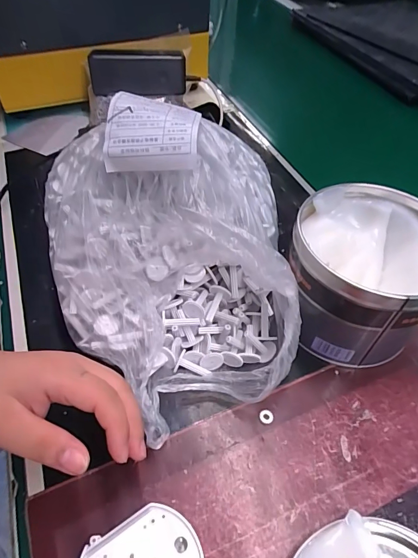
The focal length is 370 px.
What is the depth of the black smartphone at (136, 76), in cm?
51.9
